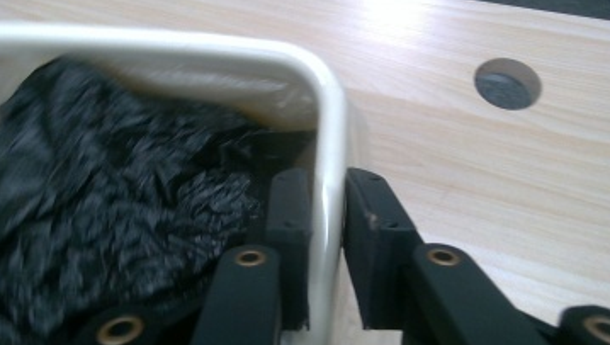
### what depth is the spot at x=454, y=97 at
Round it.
About 29 cm

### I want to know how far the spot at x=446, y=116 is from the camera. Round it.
About 28 cm

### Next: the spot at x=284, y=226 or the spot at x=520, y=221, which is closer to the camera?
The spot at x=284, y=226

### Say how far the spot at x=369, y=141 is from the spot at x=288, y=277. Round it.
About 21 cm

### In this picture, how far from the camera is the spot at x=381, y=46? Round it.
About 31 cm

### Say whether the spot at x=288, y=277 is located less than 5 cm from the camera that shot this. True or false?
False

